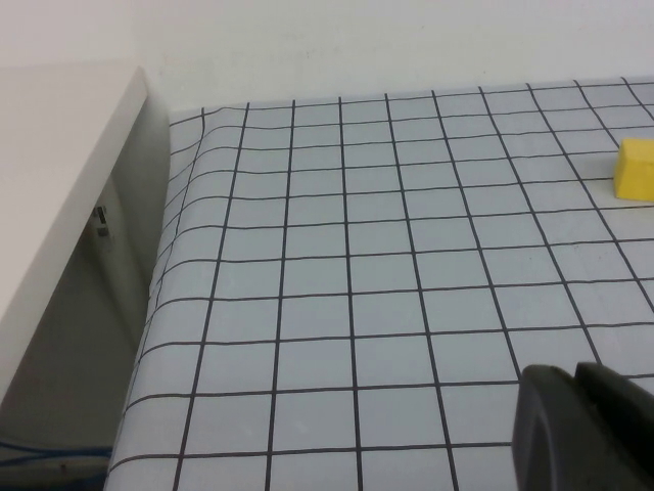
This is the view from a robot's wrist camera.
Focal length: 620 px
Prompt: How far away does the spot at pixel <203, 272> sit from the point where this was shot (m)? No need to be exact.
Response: 0.47 metres

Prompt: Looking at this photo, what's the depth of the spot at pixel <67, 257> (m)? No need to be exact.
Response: 0.46 metres

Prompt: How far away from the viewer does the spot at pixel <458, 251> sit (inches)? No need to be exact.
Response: 19 inches

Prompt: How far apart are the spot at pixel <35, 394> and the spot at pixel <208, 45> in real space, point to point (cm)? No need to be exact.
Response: 58 centimetres

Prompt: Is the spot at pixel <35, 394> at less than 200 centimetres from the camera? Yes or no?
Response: yes

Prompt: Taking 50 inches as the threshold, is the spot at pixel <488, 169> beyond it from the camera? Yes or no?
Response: no

